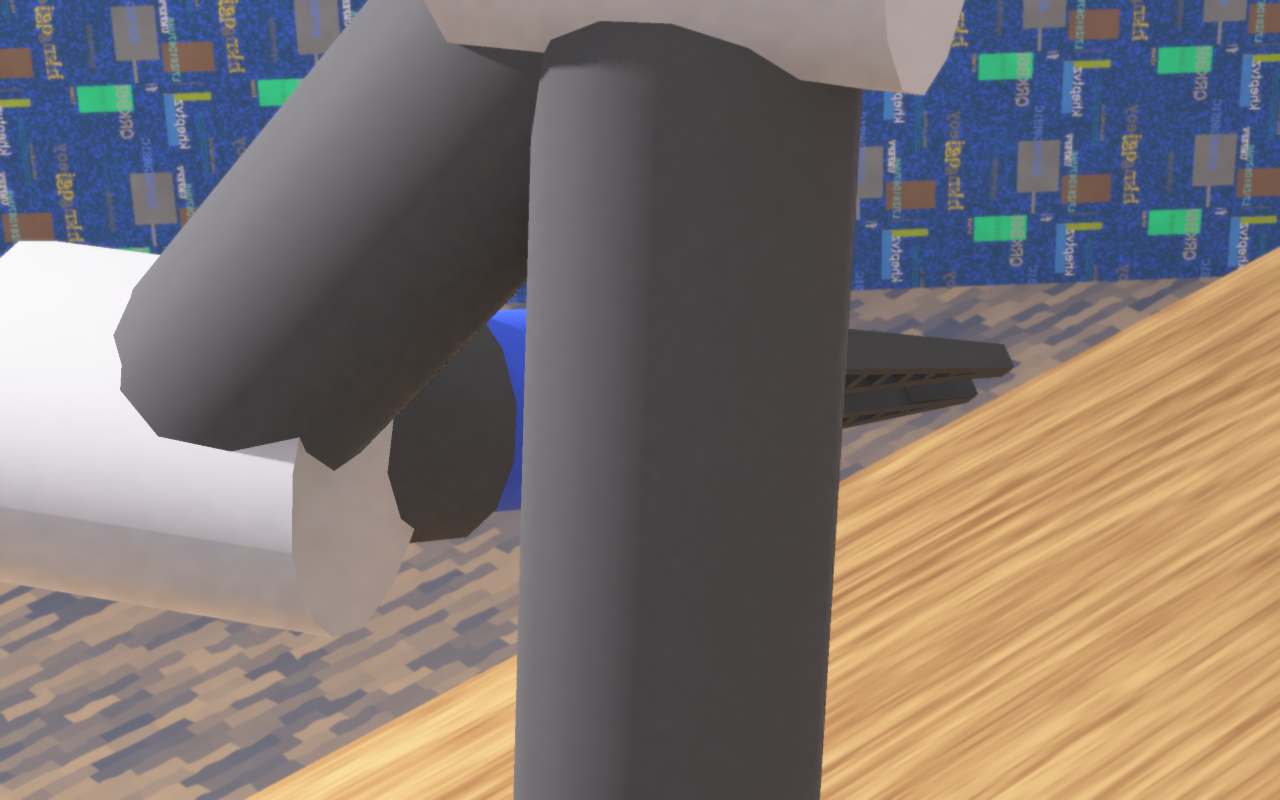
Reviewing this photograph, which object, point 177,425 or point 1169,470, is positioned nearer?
point 177,425

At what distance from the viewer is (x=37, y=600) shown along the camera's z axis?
2.931 m

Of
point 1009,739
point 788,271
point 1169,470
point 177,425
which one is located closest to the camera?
point 788,271

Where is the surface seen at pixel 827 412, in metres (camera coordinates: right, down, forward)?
(0.035, 0.002, 0.573)

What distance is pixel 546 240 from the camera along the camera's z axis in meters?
0.563

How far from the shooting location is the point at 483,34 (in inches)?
21.91

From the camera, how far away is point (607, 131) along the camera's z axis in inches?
21.49

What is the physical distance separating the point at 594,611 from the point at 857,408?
28.1cm

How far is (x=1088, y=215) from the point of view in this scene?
3415 millimetres

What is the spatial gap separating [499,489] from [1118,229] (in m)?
2.766

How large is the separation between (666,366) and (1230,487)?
0.826 meters

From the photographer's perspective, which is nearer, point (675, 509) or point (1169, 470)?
point (675, 509)

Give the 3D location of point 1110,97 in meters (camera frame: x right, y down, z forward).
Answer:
(0.507, -0.326, 3.348)

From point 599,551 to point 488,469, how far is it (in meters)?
0.151

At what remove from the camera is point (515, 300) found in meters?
3.444

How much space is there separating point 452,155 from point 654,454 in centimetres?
7.0

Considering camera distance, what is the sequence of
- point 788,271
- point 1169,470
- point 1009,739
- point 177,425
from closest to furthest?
point 788,271
point 177,425
point 1009,739
point 1169,470

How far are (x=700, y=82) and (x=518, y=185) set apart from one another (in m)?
0.057

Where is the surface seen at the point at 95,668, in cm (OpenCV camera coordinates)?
(-49.6, 24.4, 282.8)

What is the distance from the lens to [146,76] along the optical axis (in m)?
3.302

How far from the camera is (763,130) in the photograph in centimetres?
54.3

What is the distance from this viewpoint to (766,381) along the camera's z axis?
559 mm

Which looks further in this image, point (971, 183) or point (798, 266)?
point (971, 183)
